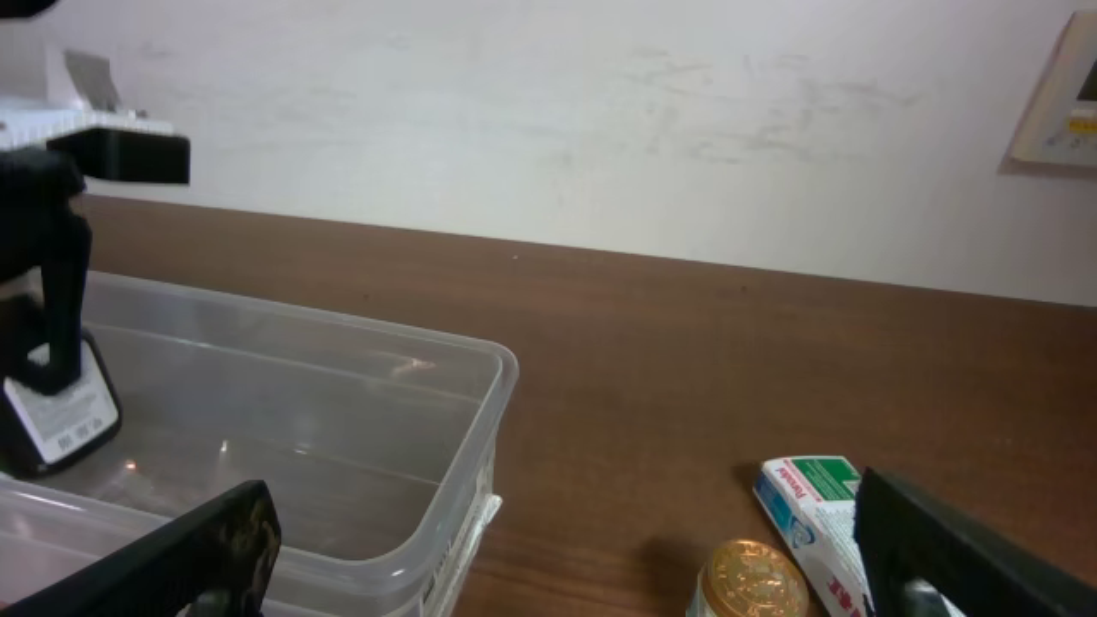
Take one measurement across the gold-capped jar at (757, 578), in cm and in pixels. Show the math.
Real size ≈ 4.2 cm
Edge pixels: (698, 578), (803, 578)
Size in pixels = 803 − 698 = 105 px
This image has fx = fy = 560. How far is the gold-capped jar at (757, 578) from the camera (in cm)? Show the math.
Depth = focal length × real size ÷ size in pixels = 560 × 4.2 ÷ 105 = 22.4 cm
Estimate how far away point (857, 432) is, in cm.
38.7
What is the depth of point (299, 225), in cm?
64.4
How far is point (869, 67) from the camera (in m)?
0.514
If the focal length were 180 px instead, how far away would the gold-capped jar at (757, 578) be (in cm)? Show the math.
Depth = focal length × real size ÷ size in pixels = 180 × 4.2 ÷ 105 = 7.2 cm
